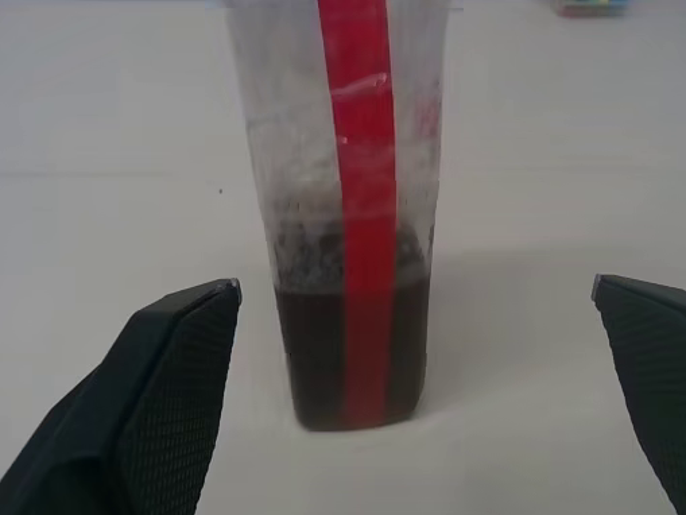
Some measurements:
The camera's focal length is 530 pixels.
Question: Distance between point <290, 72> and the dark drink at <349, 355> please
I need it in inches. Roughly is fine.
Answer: 3 inches

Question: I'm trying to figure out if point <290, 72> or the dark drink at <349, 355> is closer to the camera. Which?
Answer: Point <290, 72>

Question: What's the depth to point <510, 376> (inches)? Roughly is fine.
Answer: 8 inches

